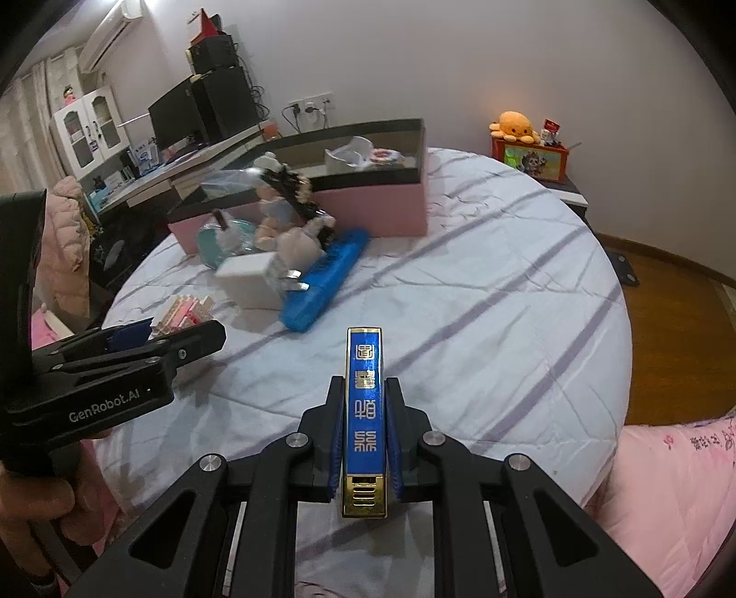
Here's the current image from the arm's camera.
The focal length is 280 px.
pixel (x=433, y=266) depth from viewpoint ... 0.195 m
more distant: pixel (x=213, y=122) or pixel (x=339, y=121) ... Pixel (x=339, y=121)
camera depth of pixel (x=175, y=380) ... 0.167 m
